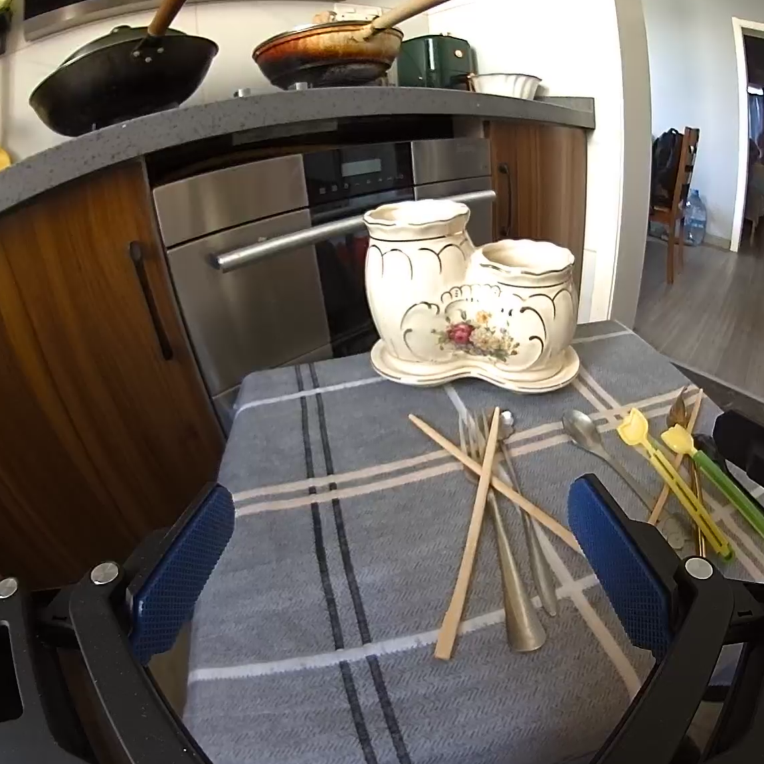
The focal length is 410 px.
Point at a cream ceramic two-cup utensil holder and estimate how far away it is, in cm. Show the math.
Position in the image: (471, 308)
Opposite edges: (367, 296), (575, 296)
Span in pixels = 575 − 367 = 208 px
Physical span ≈ 16.1 cm
Distance = focal length × physical span / span in pixels = 410 × 16.1 / 208 = 31.7 cm
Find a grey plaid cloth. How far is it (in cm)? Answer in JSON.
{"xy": [334, 529], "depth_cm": 24.1}
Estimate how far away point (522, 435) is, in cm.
30.2
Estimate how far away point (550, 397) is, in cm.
33.5
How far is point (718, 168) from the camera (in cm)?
223.8
